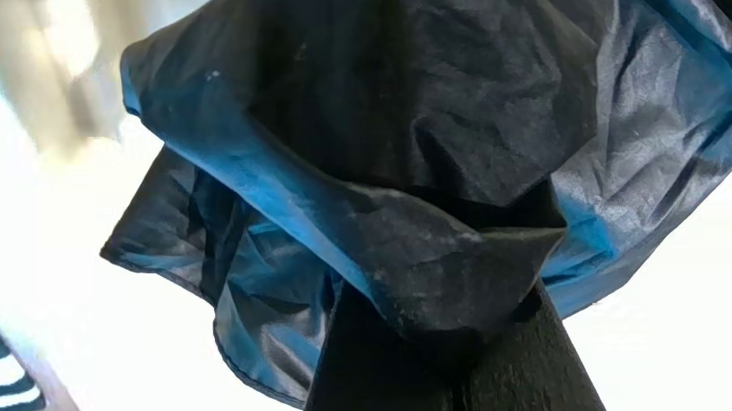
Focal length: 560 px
What's the distance from my viewpoint to pixel x=2, y=86? [mm] Tell me briefly.
Answer:
Along the camera's viewing axis, pixel x=2, y=86 is 520 mm out.
What's the distance from my viewpoint to pixel x=13, y=336? [mm] Tell me briefly.
Answer:
Along the camera's viewing axis, pixel x=13, y=336 is 714 mm out.
What's the distance from my viewpoint to pixel x=53, y=12? [mm] Tell me briefly.
Answer:
Along the camera's viewing axis, pixel x=53, y=12 is 493 mm out.
What's the distance from my viewpoint to pixel x=77, y=80? [mm] Tell me briefly.
Answer:
Along the camera's viewing axis, pixel x=77, y=80 is 538 mm out.
What's the distance from my viewpoint to pixel x=93, y=88? [mm] Tell me briefly.
Answer:
Along the camera's viewing axis, pixel x=93, y=88 is 547 mm out.
What's the distance from my viewpoint to pixel x=47, y=388? [mm] Tell me briefly.
Answer:
Along the camera's viewing axis, pixel x=47, y=388 is 792 mm out.
